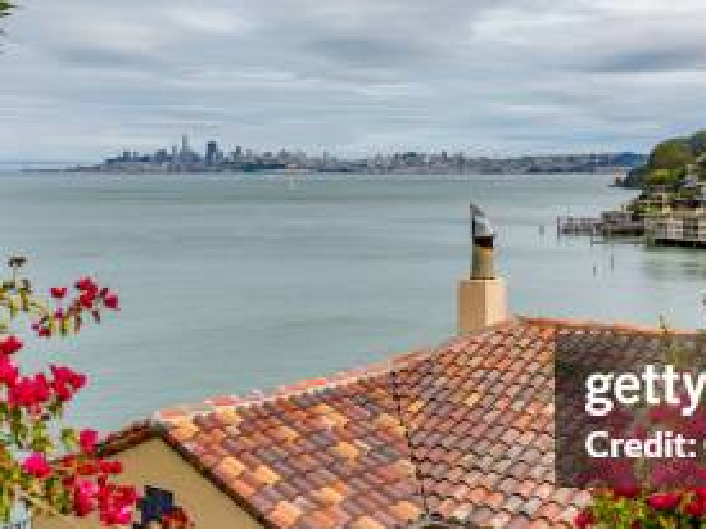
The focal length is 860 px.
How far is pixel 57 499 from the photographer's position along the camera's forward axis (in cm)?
407

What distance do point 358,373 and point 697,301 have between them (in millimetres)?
68212

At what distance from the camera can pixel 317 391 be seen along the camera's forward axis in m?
12.1

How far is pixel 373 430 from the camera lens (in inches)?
456

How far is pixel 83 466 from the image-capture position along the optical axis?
428cm

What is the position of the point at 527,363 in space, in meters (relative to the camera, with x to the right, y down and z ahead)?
(2.59, 1.45, 12.56)

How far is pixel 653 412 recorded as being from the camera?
423cm

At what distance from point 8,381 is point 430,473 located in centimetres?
744

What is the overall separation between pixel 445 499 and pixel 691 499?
6694 millimetres

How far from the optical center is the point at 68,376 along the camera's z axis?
4418 mm

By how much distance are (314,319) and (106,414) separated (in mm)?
26589

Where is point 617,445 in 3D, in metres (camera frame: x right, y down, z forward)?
(1.36, 0.93, 4.37)

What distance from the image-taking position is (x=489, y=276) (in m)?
14.7

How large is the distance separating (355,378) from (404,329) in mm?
46875

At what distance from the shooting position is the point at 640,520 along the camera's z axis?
395cm

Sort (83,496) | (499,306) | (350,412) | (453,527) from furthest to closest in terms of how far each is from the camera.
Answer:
(499,306) > (350,412) > (453,527) > (83,496)

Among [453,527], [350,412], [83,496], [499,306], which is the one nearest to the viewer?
[83,496]

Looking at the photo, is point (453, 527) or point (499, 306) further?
point (499, 306)

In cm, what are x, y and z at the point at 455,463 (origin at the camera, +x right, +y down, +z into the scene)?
(129, 246, 1068)

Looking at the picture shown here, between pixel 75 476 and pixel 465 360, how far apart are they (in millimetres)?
9452

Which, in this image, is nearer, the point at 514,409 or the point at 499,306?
the point at 514,409

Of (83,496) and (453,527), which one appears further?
(453,527)

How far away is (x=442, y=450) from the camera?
11020 mm
